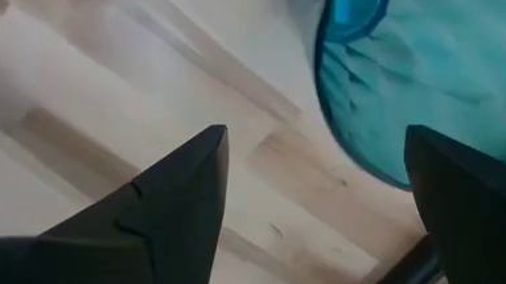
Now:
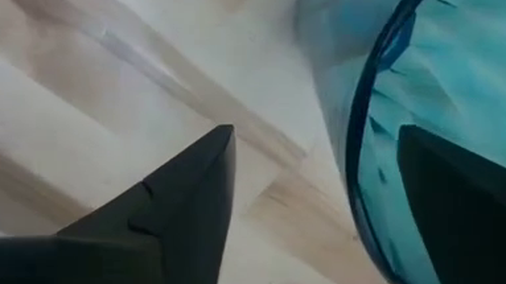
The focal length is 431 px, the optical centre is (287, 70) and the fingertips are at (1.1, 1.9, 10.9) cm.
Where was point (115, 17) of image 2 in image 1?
out of view
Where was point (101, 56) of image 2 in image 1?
[126, 23]
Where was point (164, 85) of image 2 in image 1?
[178, 48]
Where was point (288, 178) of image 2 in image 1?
[285, 131]
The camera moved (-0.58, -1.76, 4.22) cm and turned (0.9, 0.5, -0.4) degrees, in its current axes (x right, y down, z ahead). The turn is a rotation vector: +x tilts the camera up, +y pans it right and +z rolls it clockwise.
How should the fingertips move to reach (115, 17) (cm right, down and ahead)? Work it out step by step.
Match in image 1: out of view, so can't triangulate
Depth by eye ≈ 21.7 cm
Right of the camera = (x - centre x) * depth / focal length = (115 - 287) * 21.7 / 431 = -8.7 cm
Down from the camera = (y - centre y) * depth / focal length = (17 - 70) * 21.7 / 431 = -2.7 cm
Offset = (right, down, depth) - fingertips = (-8.7, -2.7, 21.7) - (1.1, 1.9, 10.9) = (-9.8, -4.6, 10.8) cm
Would closing now pinch that exact spot? no
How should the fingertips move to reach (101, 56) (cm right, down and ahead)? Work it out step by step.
Match in image 1: (126, 23)
Lens distortion: small
With the camera's turn undone = (126, 23) rotated by (-0.9, -0.5, 0.4) degrees = (122, 29)
Shift in y = 29 - 56 = -27 px
Pixels from centre = 29 - 70 = -41 px
Depth = (focal length * move down - pixels from centre * move ahead) / shift = (431 * (-1.76) - (-41) * 4.22) / (-27) = (-758.56 - (-173.02)) / (-27) = -585.54 / (-27) = 21.7 cm
Right of the camera = (x - centre x) * depth / focal length = (101 - 287) * 21.7 / 431 = -9.4 cm
Down from the camera = (y - centre y) * depth / focal length = (56 - 70) * 21.7 / 431 = -0.7 cm
Offset = (right, down, depth) - fingertips = (-9.4, -0.7, 21.7) - (1.1, 1.9, 10.9) = (-10.5, -2.6, 10.8) cm
Would closing now pinch that exact spot? no
